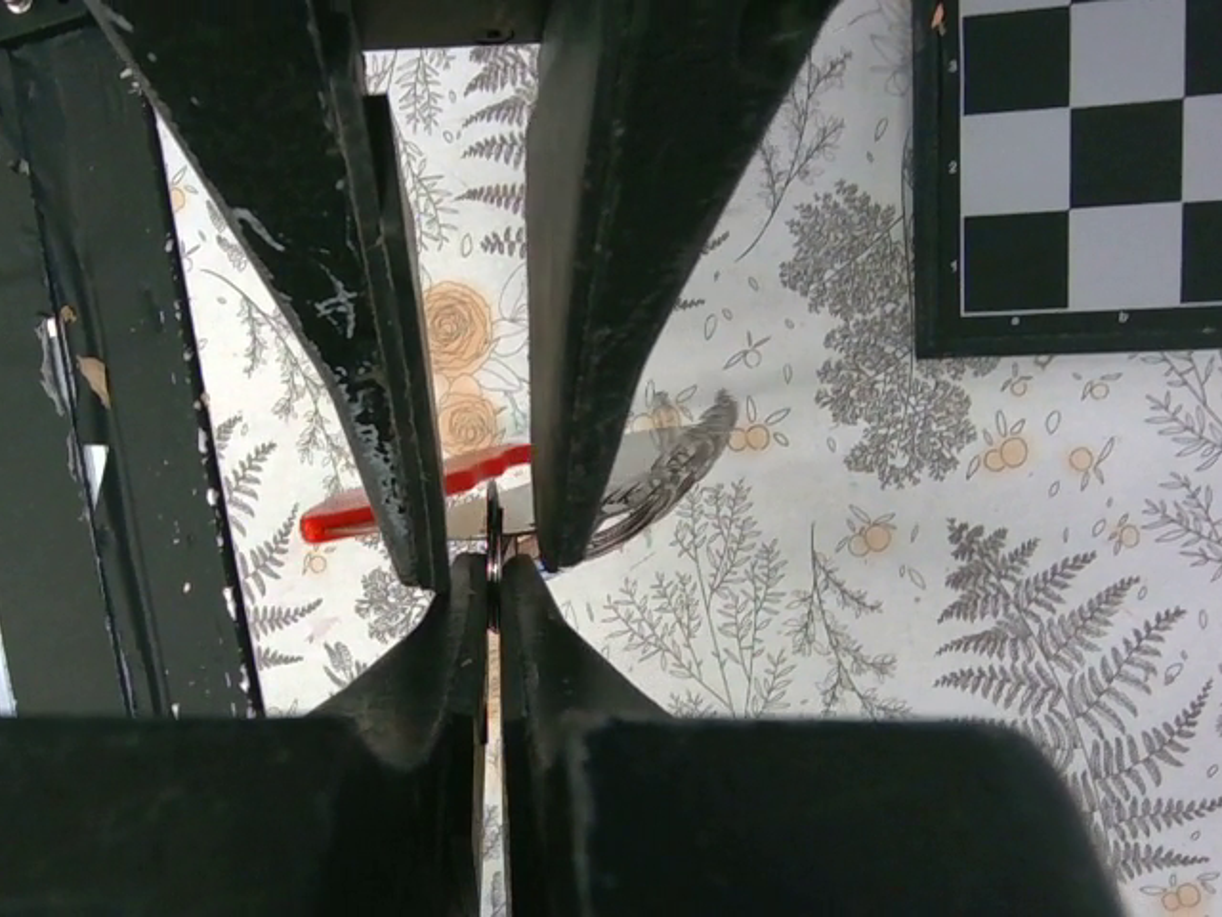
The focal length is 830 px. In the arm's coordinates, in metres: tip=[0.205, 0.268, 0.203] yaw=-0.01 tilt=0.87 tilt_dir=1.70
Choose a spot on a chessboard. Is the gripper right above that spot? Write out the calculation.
Chessboard: at (1108, 109)
Where the gripper would land: (578, 502)
Offset right in the picture ≈ 0.188 m
Offset up in the picture ≈ 0.141 m
Picture right, in the arm's axes = (cos(yaw), sin(yaw)) = (cos(-0.01), sin(-0.01)) = (1.000, -0.010)
Picture up, in the arm's axes = (-sin(yaw), cos(yaw)) = (0.010, 1.000)
Move = offset right × picture right + offset up × picture up = 0.188 × (1.000, -0.010) + 0.141 × (0.010, 1.000) = (0.189, 0.139) m
New position = tip + move = (0.205, 0.268) + (0.189, 0.139) = (0.394, 0.407) m
Length of the move = √(0.189² + 0.139²) = 0.235 m
Lined up (within 0.02 m)? 0.235 ≥ 0.02, so no
